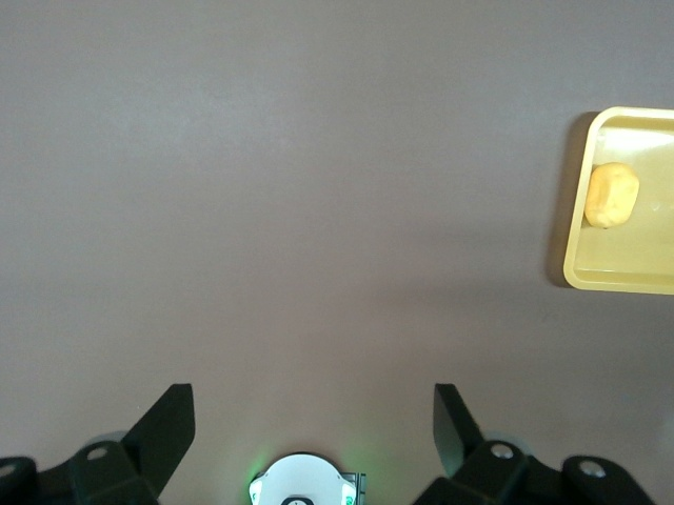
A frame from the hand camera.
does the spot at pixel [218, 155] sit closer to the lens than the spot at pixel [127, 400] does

yep

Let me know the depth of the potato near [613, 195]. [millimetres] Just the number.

568

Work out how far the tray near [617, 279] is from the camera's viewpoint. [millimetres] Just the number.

623

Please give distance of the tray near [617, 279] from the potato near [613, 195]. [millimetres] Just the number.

140

